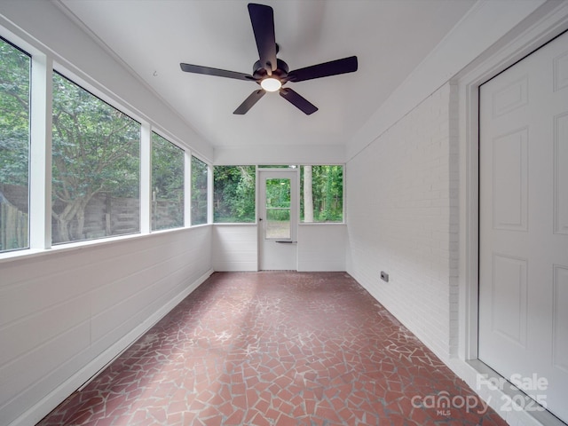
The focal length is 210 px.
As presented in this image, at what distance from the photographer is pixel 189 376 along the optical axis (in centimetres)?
158

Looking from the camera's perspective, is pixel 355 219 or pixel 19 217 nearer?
pixel 19 217

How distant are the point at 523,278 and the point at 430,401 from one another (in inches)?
38.8

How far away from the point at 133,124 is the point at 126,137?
195 millimetres

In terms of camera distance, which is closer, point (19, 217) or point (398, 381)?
point (19, 217)

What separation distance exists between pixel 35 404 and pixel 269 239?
362 centimetres

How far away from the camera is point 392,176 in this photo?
2.58 m

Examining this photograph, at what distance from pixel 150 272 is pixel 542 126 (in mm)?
3348

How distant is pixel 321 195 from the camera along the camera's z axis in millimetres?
4496

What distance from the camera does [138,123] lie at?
7.64 ft

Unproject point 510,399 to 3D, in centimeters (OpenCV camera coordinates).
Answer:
(135, 112, 126)

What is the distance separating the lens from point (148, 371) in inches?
64.4

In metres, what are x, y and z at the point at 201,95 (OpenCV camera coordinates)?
(-0.98, -1.39, 2.50)

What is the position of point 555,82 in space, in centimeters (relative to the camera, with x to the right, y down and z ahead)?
(149, -72, 116)

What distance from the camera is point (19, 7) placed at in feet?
3.97

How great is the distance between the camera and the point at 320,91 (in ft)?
7.86

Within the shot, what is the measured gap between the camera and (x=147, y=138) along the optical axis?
2.42m

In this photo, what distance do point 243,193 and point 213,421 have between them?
12.2 ft

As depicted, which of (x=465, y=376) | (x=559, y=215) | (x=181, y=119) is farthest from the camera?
(x=181, y=119)

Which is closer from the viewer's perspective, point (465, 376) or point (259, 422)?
point (259, 422)

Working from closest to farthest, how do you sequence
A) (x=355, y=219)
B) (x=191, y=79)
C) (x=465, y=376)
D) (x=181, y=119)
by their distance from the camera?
1. (x=465, y=376)
2. (x=191, y=79)
3. (x=181, y=119)
4. (x=355, y=219)

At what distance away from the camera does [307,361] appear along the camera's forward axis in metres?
1.74

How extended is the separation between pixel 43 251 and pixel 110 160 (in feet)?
3.26
